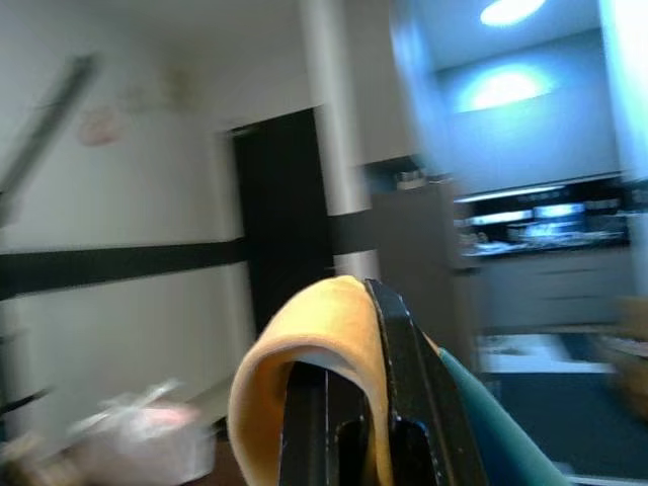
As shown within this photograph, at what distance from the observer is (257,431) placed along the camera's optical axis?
0.074 m

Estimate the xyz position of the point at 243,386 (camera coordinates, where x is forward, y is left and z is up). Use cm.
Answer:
(7.1, 1.5, -2.6)

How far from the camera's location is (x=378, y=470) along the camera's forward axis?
0.202 feet

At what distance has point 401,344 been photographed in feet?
0.236

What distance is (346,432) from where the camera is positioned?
6.1 cm

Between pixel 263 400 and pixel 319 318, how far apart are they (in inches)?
0.69

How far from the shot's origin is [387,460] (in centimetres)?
6.2

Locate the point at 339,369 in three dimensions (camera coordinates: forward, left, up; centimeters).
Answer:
(6.7, -0.2, -2.2)

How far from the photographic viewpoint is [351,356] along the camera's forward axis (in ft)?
0.217

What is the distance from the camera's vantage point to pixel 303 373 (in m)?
0.070

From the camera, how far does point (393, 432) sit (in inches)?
2.40

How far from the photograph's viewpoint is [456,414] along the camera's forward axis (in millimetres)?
62

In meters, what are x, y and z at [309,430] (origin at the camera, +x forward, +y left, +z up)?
(0.061, 0.003, -0.029)
